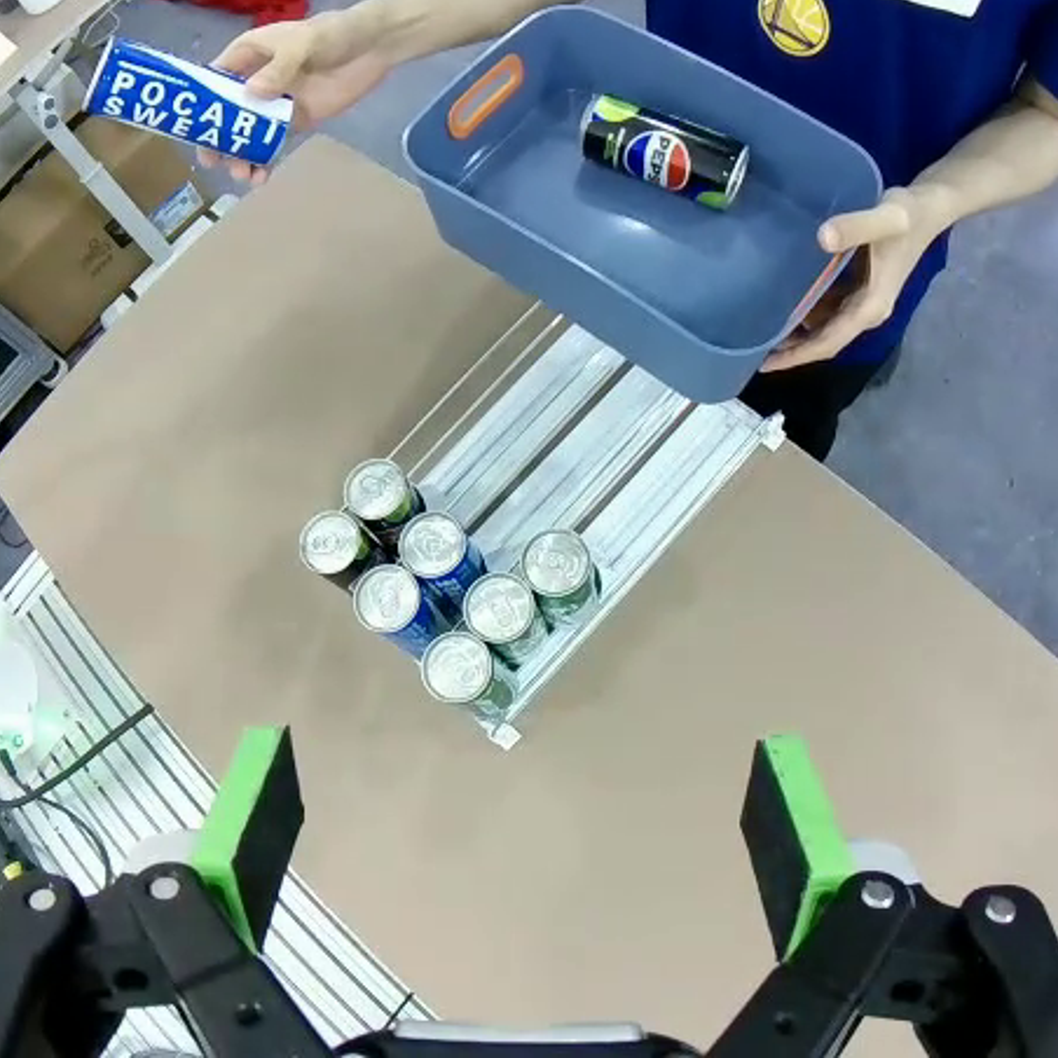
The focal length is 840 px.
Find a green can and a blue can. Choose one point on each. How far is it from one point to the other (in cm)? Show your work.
Green can: at (560, 567), depth ≈ 60.6 cm
Blue can: at (394, 607), depth ≈ 61.3 cm
Offset in the image plane ≈ 12.5 cm
Depth offset = 61.3 − 60.6 = 0.7 cm
Straight-line distance = √(offset in the image plane² + depth offset²) = √(12.5² + 0.7²) = 12.5 cm
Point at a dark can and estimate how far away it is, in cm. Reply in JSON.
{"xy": [663, 150], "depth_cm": 54.0}
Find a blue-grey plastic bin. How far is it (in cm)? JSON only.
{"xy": [689, 286], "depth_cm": 56.2}
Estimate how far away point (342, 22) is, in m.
0.503
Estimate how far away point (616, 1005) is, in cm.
62.5
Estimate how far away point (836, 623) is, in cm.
69.7
